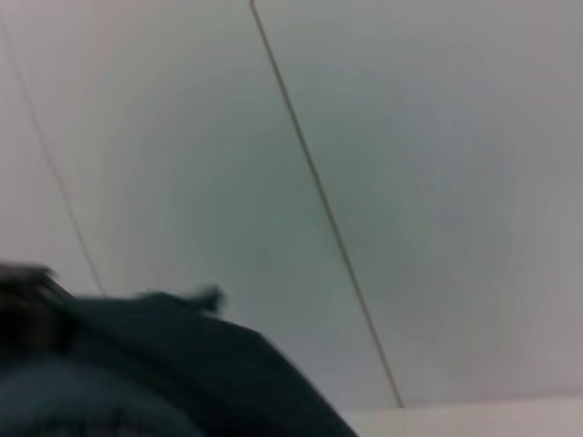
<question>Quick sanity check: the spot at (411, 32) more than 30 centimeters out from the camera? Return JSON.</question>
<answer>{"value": true}</answer>
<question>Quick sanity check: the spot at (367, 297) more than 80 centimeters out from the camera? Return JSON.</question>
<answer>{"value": false}</answer>
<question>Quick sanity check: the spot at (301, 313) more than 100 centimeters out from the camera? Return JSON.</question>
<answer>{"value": false}</answer>
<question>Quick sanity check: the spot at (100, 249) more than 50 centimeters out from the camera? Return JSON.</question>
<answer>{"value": true}</answer>
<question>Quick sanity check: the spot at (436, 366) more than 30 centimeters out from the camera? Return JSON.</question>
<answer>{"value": true}</answer>
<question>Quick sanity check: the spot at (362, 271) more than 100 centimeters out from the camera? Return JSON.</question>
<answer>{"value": false}</answer>
